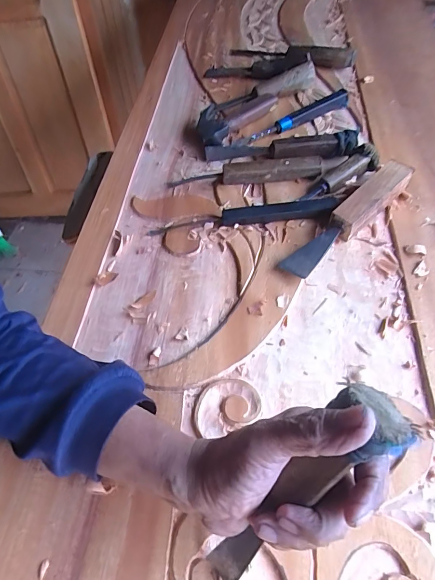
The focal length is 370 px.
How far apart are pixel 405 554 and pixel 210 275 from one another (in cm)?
31.3

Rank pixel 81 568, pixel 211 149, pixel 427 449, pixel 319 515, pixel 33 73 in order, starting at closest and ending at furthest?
pixel 319 515
pixel 81 568
pixel 427 449
pixel 211 149
pixel 33 73

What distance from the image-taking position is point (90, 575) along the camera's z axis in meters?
0.285

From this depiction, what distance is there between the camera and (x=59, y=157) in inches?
63.11

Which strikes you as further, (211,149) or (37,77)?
(37,77)

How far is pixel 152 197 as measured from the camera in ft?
1.742

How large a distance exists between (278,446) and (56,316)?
0.310 m

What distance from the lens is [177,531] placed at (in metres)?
0.300

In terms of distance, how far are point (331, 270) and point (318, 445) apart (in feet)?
0.923

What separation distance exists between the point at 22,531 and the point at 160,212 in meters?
0.378

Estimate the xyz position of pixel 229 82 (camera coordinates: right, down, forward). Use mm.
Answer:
(23, -386, 691)

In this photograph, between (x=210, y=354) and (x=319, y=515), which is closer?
(x=319, y=515)

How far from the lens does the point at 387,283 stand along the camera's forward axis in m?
0.427

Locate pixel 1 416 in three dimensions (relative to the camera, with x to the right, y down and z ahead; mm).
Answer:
(-173, 101, 297)

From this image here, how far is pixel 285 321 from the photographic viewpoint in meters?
0.407

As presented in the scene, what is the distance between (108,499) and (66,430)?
0.282 ft

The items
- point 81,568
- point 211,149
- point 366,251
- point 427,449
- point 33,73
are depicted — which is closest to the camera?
point 81,568

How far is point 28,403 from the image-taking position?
0.292m

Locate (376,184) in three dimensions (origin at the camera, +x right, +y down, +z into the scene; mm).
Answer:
(203, -135, 473)

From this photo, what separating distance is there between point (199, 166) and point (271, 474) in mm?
461

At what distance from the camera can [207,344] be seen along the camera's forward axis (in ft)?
1.288

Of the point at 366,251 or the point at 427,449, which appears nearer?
the point at 427,449

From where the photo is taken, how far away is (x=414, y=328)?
389 millimetres
